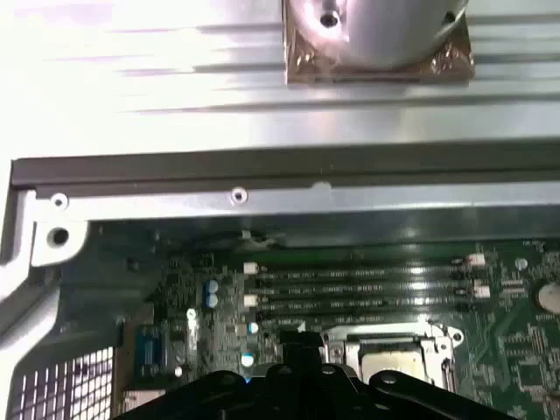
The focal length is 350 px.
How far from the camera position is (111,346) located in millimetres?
193

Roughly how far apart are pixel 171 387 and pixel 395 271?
165 mm

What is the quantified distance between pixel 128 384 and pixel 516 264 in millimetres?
265

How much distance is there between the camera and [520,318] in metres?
0.23

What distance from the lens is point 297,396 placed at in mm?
99

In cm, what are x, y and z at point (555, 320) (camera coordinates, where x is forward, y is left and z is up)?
(22.9, -18.5, -7.1)

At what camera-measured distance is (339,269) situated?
240 millimetres

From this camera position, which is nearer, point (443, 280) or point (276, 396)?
point (276, 396)

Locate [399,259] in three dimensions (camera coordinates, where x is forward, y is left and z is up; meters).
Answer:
(0.240, -0.084, -0.031)

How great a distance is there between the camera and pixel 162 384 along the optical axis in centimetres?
21.6

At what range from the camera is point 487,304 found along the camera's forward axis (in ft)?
0.76

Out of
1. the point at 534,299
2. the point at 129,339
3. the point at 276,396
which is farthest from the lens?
the point at 534,299

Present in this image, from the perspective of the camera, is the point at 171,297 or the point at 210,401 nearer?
the point at 210,401

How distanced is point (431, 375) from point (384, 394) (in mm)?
144

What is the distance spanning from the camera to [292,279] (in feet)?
0.78

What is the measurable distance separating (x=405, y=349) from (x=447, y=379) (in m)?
0.03

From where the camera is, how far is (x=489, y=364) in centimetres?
22.7

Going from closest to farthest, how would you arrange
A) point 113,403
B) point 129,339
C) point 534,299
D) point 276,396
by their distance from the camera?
point 276,396 → point 113,403 → point 129,339 → point 534,299

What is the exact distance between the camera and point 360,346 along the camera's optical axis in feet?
0.75

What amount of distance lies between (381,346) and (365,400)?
0.477ft

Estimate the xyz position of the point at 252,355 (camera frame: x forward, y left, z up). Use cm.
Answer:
(23.0, 1.7, -9.4)

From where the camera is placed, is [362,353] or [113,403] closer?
[113,403]

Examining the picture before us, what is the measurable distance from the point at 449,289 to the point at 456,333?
0.03 meters
